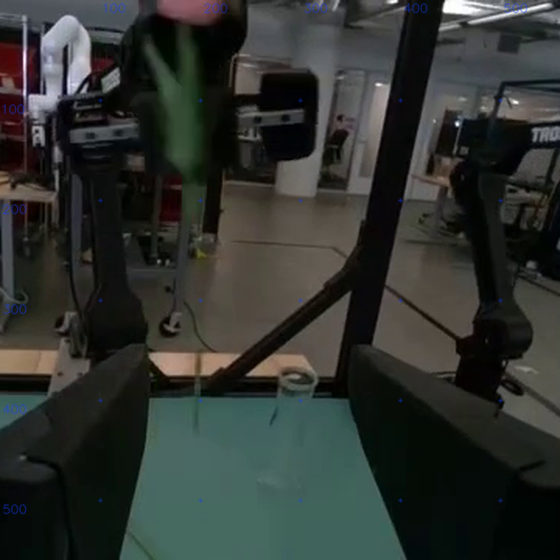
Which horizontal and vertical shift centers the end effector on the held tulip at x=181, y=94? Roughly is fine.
31 mm to the left, then 60 mm up
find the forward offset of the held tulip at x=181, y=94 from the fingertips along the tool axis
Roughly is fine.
267 mm
